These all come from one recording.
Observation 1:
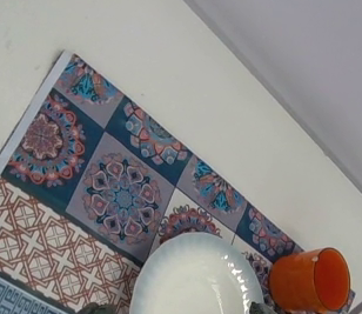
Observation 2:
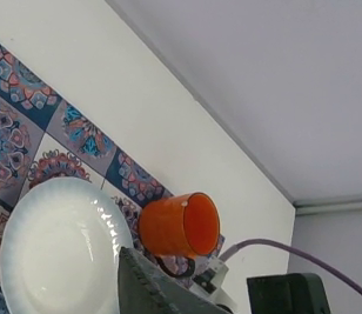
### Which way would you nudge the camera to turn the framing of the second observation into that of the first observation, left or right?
Left.

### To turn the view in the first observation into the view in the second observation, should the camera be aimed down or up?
Down.

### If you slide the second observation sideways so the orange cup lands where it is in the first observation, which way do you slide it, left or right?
Right.

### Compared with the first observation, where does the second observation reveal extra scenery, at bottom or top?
Bottom.

